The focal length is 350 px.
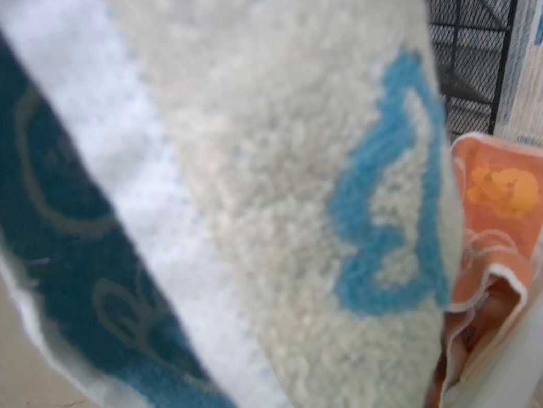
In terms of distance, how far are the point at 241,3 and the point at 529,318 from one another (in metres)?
0.19

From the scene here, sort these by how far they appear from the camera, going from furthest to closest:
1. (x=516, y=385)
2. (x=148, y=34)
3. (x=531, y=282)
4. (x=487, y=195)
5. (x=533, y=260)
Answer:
(x=487, y=195) > (x=533, y=260) > (x=531, y=282) > (x=516, y=385) > (x=148, y=34)

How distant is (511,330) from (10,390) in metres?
0.37

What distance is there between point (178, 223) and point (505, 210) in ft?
0.98

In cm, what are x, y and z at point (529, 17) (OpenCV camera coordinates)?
(27.3, -18.6, 33.4)

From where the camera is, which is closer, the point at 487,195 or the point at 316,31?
the point at 316,31

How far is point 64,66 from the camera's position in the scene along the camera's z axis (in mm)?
47

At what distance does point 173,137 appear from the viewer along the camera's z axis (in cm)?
4.6

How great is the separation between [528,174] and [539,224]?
39 mm

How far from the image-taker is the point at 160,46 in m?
0.04

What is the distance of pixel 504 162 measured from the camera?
0.26 meters

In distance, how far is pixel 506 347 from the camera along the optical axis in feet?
0.48

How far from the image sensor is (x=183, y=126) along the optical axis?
1.81 inches

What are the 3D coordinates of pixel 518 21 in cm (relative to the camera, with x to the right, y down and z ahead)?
(26.7, -18.6, 34.5)

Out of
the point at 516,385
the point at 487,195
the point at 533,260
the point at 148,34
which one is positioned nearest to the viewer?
the point at 148,34

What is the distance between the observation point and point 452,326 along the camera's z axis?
21.4 centimetres

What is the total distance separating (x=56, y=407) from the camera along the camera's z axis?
290mm

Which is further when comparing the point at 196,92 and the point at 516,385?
the point at 516,385

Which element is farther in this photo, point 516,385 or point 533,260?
point 533,260

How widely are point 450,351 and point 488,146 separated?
0.17 meters

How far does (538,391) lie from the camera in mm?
213

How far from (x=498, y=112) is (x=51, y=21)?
0.46 m

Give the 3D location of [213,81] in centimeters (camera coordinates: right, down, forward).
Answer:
(-0.6, -1.4, 4.6)
